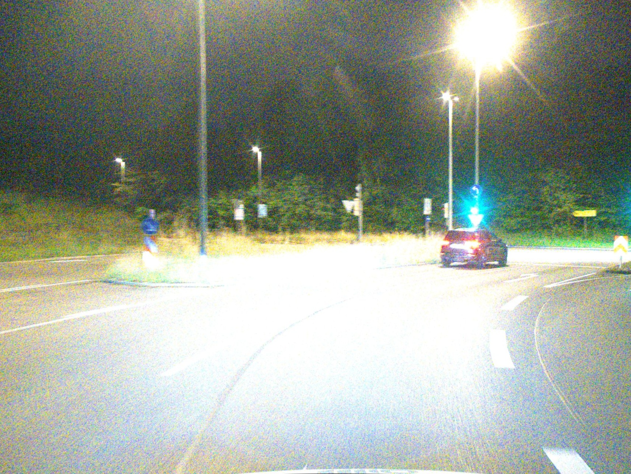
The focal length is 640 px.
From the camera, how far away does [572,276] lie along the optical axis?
2222cm

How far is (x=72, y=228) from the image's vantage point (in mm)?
32233

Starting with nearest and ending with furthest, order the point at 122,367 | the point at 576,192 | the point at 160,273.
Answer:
the point at 122,367, the point at 160,273, the point at 576,192

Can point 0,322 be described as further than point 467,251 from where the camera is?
No

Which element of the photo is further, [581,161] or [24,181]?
[581,161]

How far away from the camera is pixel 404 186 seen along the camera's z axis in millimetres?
69265

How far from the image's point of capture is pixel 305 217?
244 ft

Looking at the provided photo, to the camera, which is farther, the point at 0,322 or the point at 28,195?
the point at 28,195

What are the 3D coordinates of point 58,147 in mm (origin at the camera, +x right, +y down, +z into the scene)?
(-15805, -5260, 39651)

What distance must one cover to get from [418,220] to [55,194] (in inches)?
1549

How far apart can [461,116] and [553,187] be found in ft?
48.6

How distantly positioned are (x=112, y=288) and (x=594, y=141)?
5261 cm

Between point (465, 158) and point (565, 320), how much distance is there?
56.7m

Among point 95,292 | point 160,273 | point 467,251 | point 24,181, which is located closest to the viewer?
point 95,292

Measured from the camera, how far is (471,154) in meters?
66.5

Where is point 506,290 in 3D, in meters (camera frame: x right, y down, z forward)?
(5.22, 1.39, 17.22)

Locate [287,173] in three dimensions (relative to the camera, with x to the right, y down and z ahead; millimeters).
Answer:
(-3492, -7505, 80021)

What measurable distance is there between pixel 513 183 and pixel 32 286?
5274 cm

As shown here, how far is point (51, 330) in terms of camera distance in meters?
8.97

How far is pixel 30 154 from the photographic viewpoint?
145ft

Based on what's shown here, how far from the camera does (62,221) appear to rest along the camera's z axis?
103ft

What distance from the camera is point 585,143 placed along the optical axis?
5773cm

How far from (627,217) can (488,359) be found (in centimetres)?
5303
